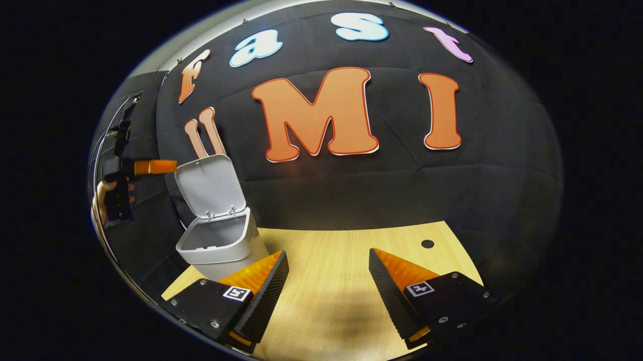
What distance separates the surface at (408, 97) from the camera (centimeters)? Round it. 39 centimeters.
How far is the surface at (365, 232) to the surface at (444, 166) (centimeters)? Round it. 46 centimeters.
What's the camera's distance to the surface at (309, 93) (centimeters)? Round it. 44 centimeters.
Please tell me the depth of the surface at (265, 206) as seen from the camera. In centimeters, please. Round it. 71 centimeters.
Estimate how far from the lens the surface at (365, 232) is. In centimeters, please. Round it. 67 centimeters.
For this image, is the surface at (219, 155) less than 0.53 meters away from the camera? Yep.
